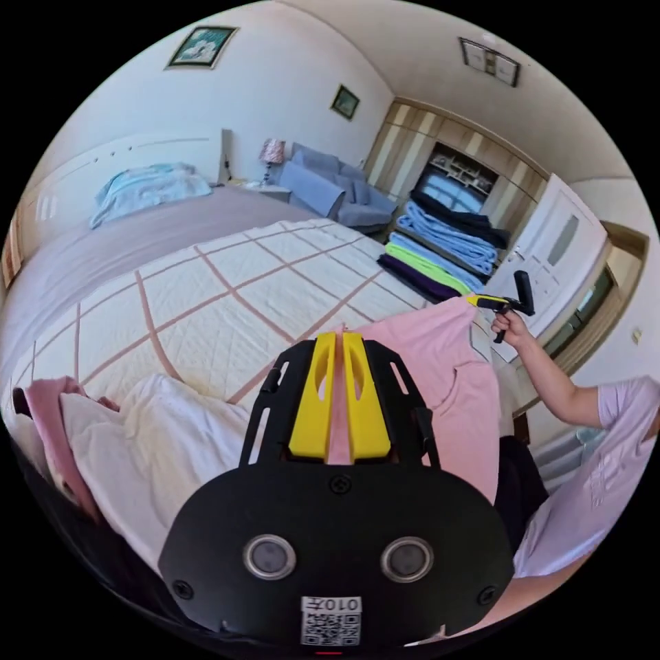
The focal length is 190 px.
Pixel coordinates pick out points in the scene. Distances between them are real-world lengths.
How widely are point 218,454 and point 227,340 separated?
17.5 cm

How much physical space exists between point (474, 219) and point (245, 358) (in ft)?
2.231

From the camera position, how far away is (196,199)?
71.4 cm

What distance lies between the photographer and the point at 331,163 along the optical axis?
1670 mm

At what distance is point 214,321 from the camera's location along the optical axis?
0.960ft

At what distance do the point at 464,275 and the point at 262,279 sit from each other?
1.910 ft

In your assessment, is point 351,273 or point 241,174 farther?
point 241,174

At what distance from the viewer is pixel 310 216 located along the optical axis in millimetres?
841

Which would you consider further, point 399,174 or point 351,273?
point 399,174

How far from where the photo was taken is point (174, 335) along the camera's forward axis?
0.248m

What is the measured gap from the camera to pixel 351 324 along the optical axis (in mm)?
390

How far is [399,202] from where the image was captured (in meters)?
2.576

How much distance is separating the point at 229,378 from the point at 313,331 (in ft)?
0.536

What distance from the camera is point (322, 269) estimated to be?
1.672 ft

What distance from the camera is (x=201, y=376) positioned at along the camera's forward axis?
0.226 metres

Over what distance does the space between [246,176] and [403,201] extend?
7.887 feet

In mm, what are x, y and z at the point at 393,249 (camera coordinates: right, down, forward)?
(206, -284, 586)

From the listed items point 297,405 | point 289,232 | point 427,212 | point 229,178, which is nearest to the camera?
point 297,405

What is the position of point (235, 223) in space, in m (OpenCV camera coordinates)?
(-0.347, -0.404, 0.578)

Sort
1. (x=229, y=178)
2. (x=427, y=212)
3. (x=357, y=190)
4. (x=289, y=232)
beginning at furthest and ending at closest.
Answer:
1. (x=357, y=190)
2. (x=229, y=178)
3. (x=289, y=232)
4. (x=427, y=212)

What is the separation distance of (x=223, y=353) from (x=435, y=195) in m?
3.552

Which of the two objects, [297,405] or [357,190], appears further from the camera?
[357,190]

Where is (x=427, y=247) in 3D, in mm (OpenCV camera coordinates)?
(299, -272, 519)
